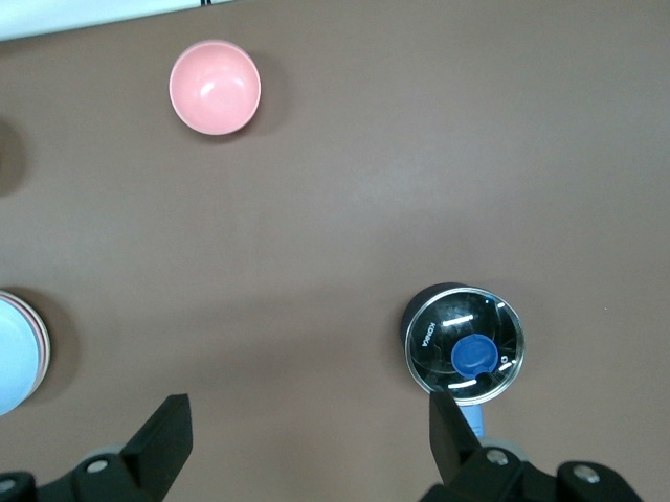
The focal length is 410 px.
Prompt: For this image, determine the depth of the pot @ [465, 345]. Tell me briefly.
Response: Approximately 598 millimeters.

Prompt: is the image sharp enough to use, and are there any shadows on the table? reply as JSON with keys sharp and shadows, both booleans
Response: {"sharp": true, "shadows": true}

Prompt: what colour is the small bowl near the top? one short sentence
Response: The bowl is pink.

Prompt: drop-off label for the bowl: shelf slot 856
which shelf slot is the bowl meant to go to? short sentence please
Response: The bowl goes to shelf slot 856.

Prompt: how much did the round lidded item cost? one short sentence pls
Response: I can't tell its price from a photo.

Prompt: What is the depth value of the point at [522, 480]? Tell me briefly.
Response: Depth: 98 millimeters.

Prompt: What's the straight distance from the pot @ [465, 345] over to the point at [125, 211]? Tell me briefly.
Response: About 576 millimeters.

